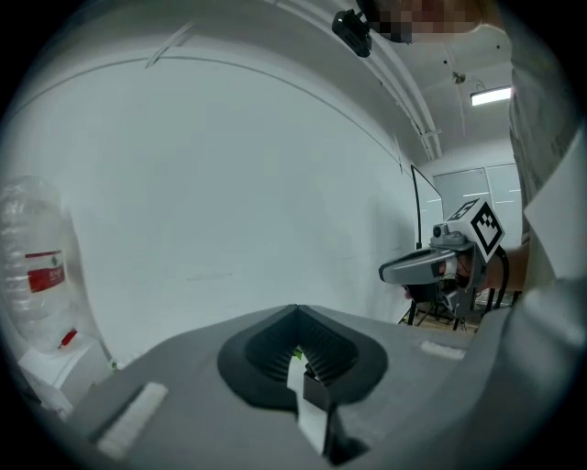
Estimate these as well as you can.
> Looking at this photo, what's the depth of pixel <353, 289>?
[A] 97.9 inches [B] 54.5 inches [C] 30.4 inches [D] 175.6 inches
C
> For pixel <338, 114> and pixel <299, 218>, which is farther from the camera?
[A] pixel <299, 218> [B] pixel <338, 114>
B
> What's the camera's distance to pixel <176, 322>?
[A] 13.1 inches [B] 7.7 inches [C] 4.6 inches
A
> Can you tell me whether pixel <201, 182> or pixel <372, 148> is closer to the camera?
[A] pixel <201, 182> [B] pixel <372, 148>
A
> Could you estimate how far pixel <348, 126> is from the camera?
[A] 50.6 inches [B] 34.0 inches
B
